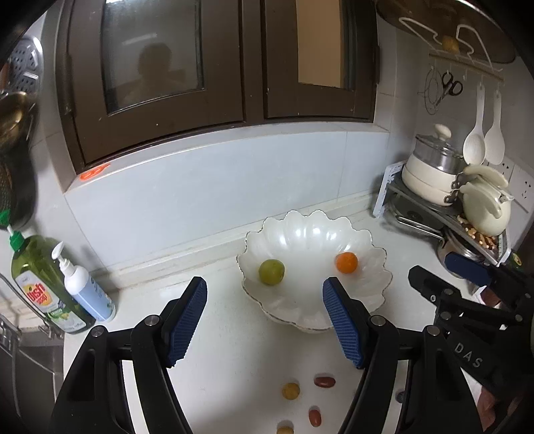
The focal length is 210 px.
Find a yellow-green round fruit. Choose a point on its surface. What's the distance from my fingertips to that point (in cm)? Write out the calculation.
Where the fingertips would meet: at (264, 279), depth: about 13.1 cm
Yellow-green round fruit: at (271, 271), depth: about 35.8 cm
Ahead = object depth - fingertip depth = 35.8 - 13.1 = 22.7 cm
Right of the fingertips: about 1.3 cm
Down from the fingertips: about 4.6 cm
Distance = sqrt(ahead^2 + right^2 + down^2) = sqrt(22.7^2 + 1.3^2 + 4.6^2) = 23.2 cm
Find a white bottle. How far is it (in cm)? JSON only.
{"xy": [106, 311], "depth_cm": 29.0}
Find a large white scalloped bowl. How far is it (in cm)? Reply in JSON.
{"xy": [308, 243], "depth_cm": 45.7}
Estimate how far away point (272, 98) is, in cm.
36.2
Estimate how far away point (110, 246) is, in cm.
32.4
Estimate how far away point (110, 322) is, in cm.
29.9
